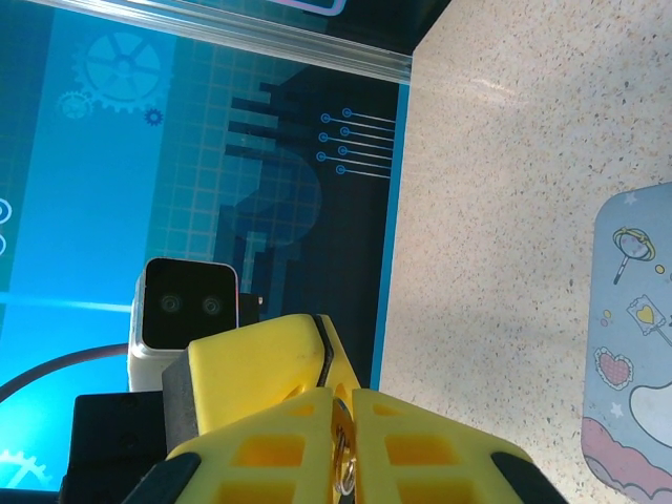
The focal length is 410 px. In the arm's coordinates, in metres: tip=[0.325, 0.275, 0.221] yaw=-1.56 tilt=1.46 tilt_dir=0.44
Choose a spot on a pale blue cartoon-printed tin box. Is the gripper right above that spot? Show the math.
Pale blue cartoon-printed tin box: at (626, 435)
Going straight down, the gripper lands: right of the image
Gap right in the image ≈ -0.052 m
Gap up in the image ≈ 0.016 m
Image right, in the arm's axes = (cos(yaw), sin(yaw)) = (cos(-1.56), sin(-1.56)) = (0.011, -1.000)
Image up, in the arm's axes = (-sin(yaw), cos(yaw)) = (1.000, 0.011)
Move = gap right × image right + gap up × image up = -0.052 × (0.011, -1.000) + 0.016 × (1.000, 0.011) = (0.015, 0.052) m
Goal = tip + move = (0.325, 0.275) + (0.015, 0.052) = (0.340, 0.327) m
Length of the move = √(0.015² + 0.052²) = 0.054 m
Lined up (within 0.02 m)? 0.054 ≥ 0.02, so no
